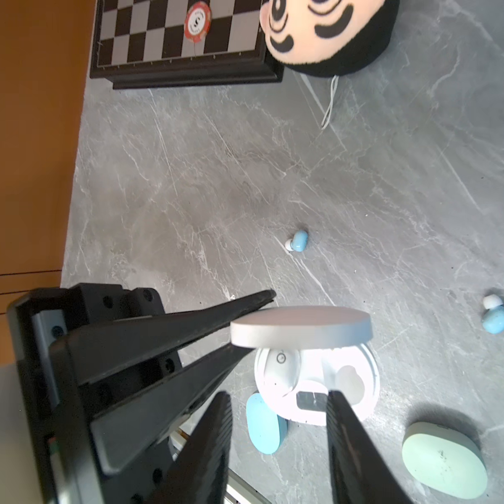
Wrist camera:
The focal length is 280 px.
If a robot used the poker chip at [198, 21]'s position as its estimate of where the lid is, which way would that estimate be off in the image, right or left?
Left
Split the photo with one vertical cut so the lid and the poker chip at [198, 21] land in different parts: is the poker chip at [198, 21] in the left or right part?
Left
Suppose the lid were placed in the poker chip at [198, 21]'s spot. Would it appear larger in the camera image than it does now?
No
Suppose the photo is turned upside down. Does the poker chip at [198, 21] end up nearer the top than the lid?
No
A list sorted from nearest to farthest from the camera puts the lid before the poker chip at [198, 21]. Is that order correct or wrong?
Correct
